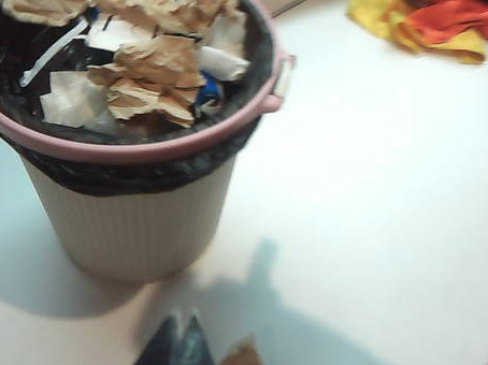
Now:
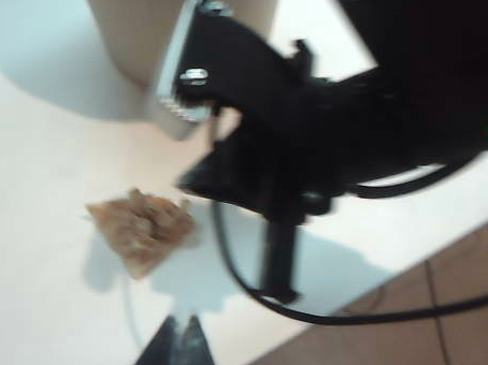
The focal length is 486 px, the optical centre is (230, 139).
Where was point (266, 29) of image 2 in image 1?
[213, 224]
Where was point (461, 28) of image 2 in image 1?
moved
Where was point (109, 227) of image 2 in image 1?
out of view
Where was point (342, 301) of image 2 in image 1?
out of view
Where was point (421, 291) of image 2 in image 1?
out of view
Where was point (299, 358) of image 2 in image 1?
out of view
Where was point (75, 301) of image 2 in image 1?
out of view
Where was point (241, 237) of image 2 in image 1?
out of view
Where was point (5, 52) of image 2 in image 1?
out of view
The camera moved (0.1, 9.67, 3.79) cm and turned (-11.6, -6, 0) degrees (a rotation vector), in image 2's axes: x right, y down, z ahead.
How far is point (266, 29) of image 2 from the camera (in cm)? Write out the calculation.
In image 1: (213, 224)
Lens distortion: small
With the camera's turn undone = (213, 224) rotated by (11.6, 6, 0) degrees = (264, 125)
Parallax in y = 125 - 29 = 96 px
Pixels from centre = 125 - 139 = -14 px
Depth = (focal length * move down - pixels from centre * move ahead) / parallax = (486 * 9.67 - (-14) * 3.79) / 96 = (4699.62 - (-53.06)) / 96 = 4752.68 / 96 = 49.5 cm
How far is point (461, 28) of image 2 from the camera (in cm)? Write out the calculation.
In image 1: it moved, so can't triangulate
Estimated depth: about 17.2 cm
